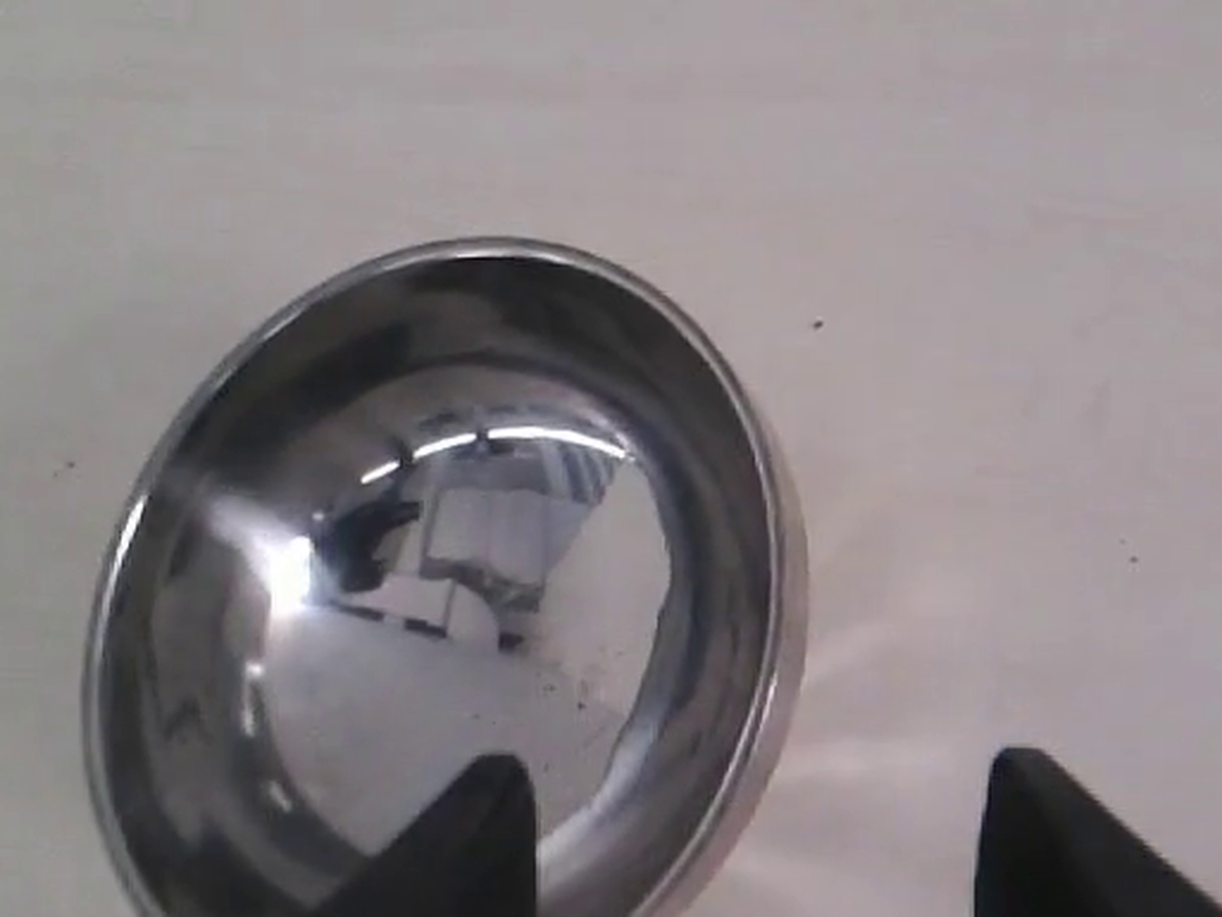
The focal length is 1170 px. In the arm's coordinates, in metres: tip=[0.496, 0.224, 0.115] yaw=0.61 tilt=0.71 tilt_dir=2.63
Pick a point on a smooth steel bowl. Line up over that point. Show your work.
Smooth steel bowl: pixel (520, 594)
Where the gripper would land: (948, 847)
Gap right in the image ≈ -0.094 m
Gap up in the image ≈ 0.054 m
Image right, in the arm's axes = (cos(yaw), sin(yaw)) = (cos(0.61), sin(0.61)) = (0.820, 0.573)
Image up, in the arm's axes = (-sin(yaw), cos(yaw)) = (-0.573, 0.820)
Move = gap right × image right + gap up × image up = -0.094 × (0.820, 0.573) + 0.054 × (-0.573, 0.820) = (-0.108, -0.010) m
Goal = tip + move = (0.496, 0.224) + (-0.108, -0.010) = (0.388, 0.214) m
Length of the move = √((-0.108)² + (-0.010)²) = 0.108 m
Lined up already (within 0.02 m)? 0.108 ≥ 0.02, so no
